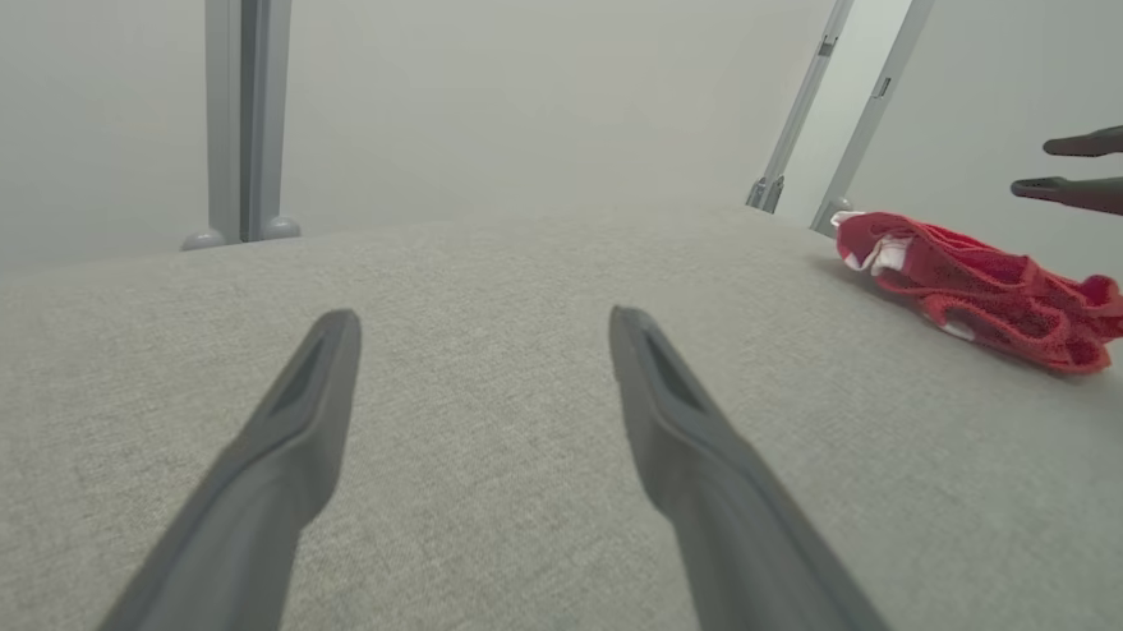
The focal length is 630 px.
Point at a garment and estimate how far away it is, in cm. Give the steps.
Position in the image: (980, 294)
Endpoints: (964, 339), (992, 246)
Span in pixels = √((992 - 964)² + (339 - 246)²) = 97 px
Actual span ≈ 5.3 cm
Depth = focal length · actual span / span in pixels = 630 · 5.3 / 97 = 34.4 cm
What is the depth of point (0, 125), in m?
0.431
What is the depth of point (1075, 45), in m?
0.802
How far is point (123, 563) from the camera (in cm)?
13.6
